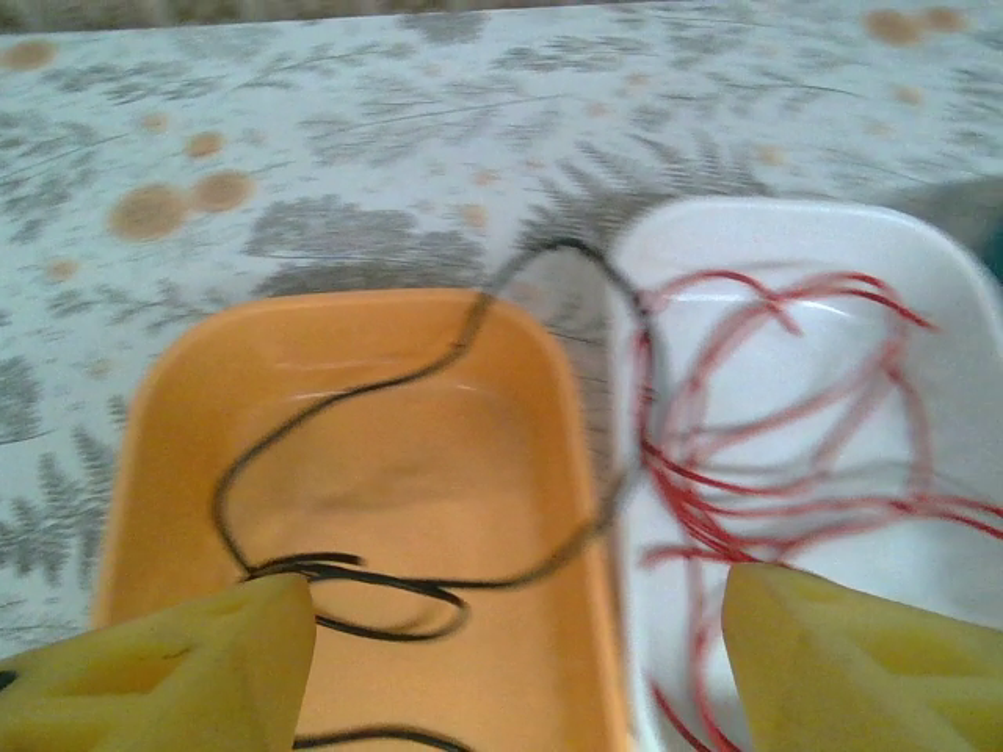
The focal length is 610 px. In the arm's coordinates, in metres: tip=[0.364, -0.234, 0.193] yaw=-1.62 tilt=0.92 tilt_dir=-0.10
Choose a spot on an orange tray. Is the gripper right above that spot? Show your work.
Orange tray: pixel (450, 473)
Where the gripper would land: (489, 651)
Offset right in the image ≈ -0.018 m
Offset up in the image ≈ 0.074 m
Image right, in the arm's axes = (cos(yaw), sin(yaw)) = (cos(-1.62), sin(-1.62)) = (-0.049, -0.999)
Image up, in the arm's axes = (-sin(yaw), cos(yaw)) = (0.999, -0.049)
Move = offset right × image right + offset up × image up = -0.018 × (-0.049, -0.999) + 0.074 × (0.999, -0.049) = (0.075, 0.014) m
New position = tip + move = (0.364, -0.234) + (0.075, 0.014) = (0.439, -0.220) m
Length of the move = √(0.075² + 0.014²) = 0.076 m
Lined up (within 0.02 m)? 0.076 ≥ 0.02, so no
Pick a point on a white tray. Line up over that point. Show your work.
White tray: pixel (942, 567)
Where the gripper would land: (489, 651)
Offset right in the image ≈ 0.196 m
Offset up in the image ≈ 0.031 m
Image right, in the arm's axes = (cos(yaw), sin(yaw)) = (cos(-1.62), sin(-1.62)) = (-0.049, -0.999)
Image up, in the arm's axes = (-sin(yaw), cos(yaw)) = (0.999, -0.049)
Move = offset right × image right + offset up × image up = 0.196 × (-0.049, -0.999) + 0.031 × (0.999, -0.049) = (0.021, -0.197) m
New position = tip + move = (0.364, -0.234) + (0.021, -0.197) = (0.385, -0.431) m
Length of the move = √(0.021² + (-0.197)²) = 0.198 m
Lined up before moving (within 0.02 m)? 0.198 ≥ 0.02, so no
